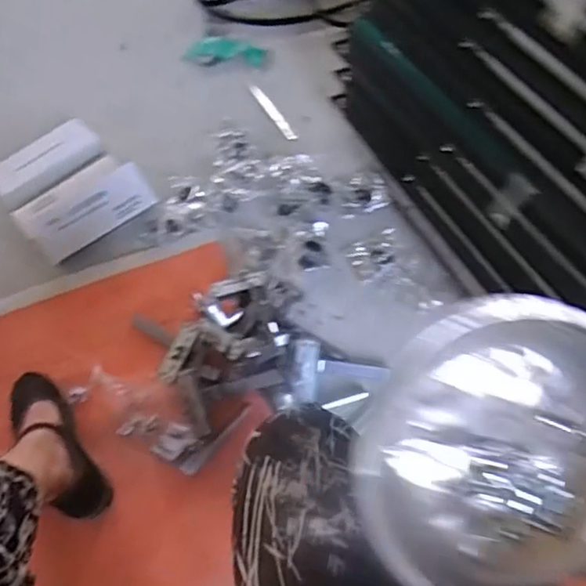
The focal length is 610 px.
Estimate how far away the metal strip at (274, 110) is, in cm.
132.7
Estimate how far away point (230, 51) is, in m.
1.443
